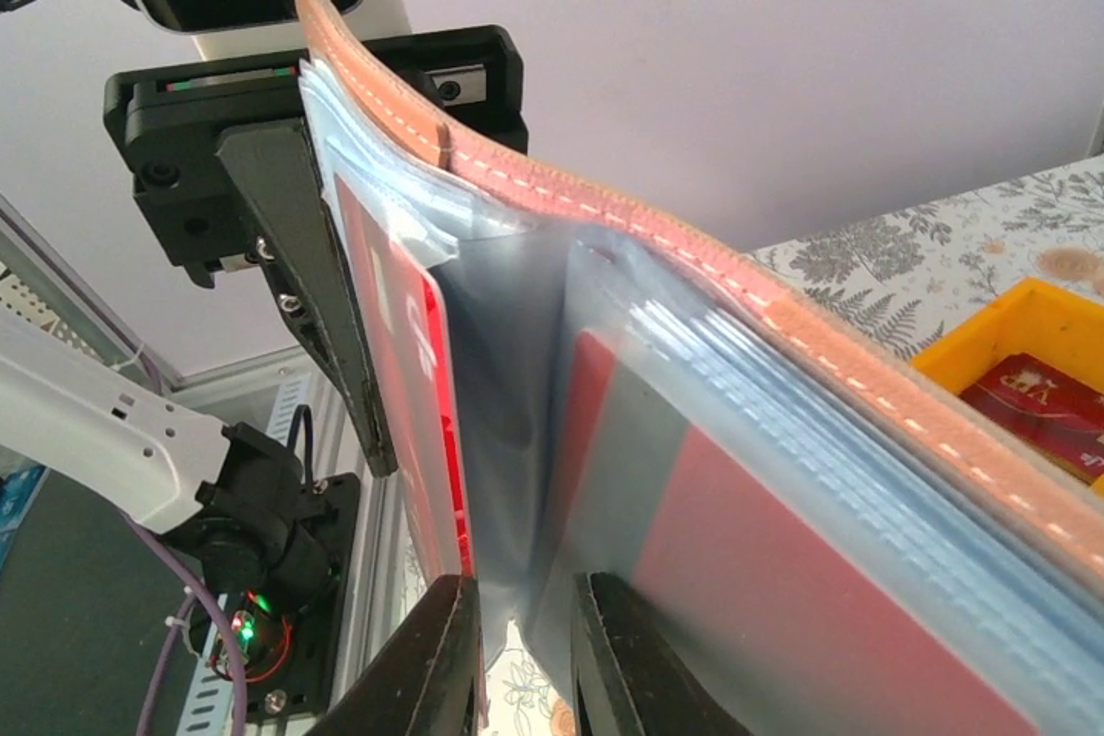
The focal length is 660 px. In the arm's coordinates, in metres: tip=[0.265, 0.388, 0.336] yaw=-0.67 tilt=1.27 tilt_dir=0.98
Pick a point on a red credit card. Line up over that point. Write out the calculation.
Red credit card: at (1080, 428)
Where the gripper would land: below the picture
Error right in the picture ≈ 0.255 m
Error up in the picture ≈ 0.216 m
Picture right, in the arm's axes = (cos(yaw), sin(yaw)) = (cos(-0.67), sin(-0.67)) = (0.784, -0.621)
Picture up, in the arm's axes = (-sin(yaw), cos(yaw)) = (0.621, 0.784)
Move = error right × picture right + error up × picture up = 0.255 × (0.784, -0.621) + 0.216 × (0.621, 0.784) = (0.334, 0.011) m
Goal = tip + move = (0.265, 0.388) + (0.334, 0.011) = (0.599, 0.399) m
Distance to move = √(0.334² + 0.011²) = 0.334 m
Lined up before moving (within 0.02 m)? 0.334 ≥ 0.02, so no
